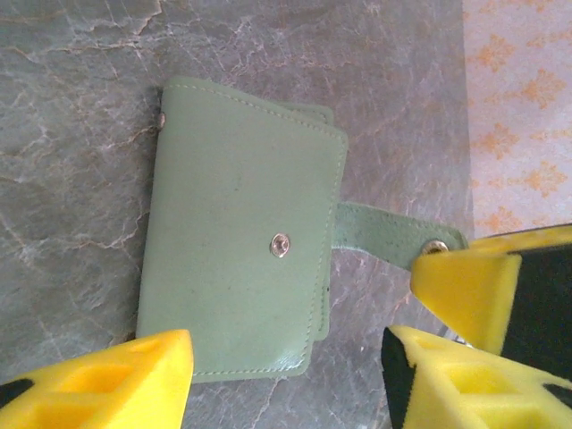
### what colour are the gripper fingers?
They're yellow with black parts.

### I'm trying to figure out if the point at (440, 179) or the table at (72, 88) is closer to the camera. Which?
the table at (72, 88)

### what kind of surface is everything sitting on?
Grey marble-look surface with pale veins

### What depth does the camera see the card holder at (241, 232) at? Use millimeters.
132 mm

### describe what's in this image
A green wallet-like case with a snap strap lies on a grey veined surface, with yellow and black gripper fingers around it, one of them at the end of the strap.

